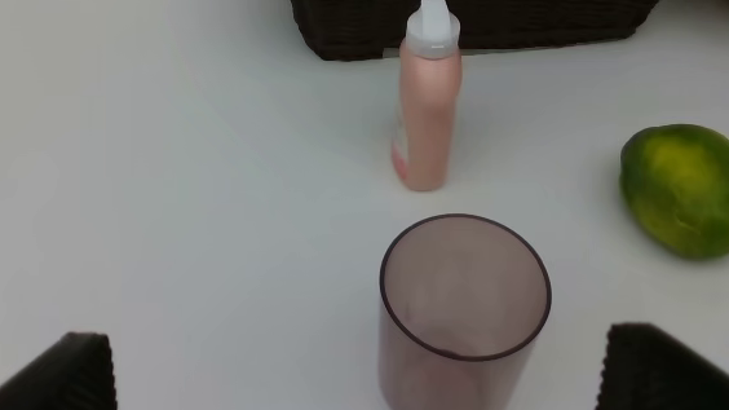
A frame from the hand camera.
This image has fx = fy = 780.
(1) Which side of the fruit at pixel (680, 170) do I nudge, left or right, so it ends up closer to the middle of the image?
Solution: right
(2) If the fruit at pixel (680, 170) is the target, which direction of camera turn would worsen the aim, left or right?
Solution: left
